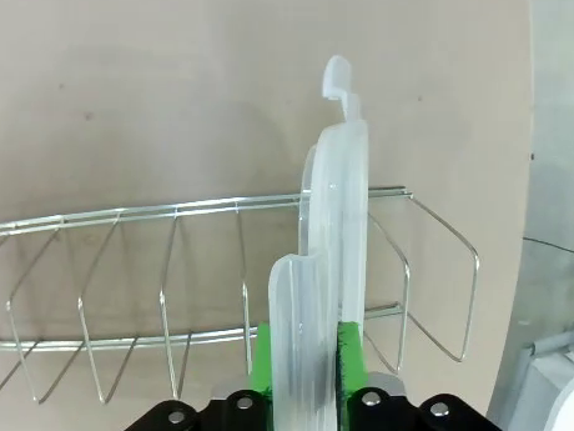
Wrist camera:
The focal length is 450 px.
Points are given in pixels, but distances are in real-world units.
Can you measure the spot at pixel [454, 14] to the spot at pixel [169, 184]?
0.218 meters
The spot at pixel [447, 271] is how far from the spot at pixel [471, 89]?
0.130 meters
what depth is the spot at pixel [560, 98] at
1.202 meters
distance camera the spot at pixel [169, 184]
0.270 meters
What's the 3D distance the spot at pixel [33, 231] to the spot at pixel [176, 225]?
0.098 meters
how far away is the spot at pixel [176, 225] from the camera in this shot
0.277 meters
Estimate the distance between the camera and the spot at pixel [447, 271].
0.314 meters
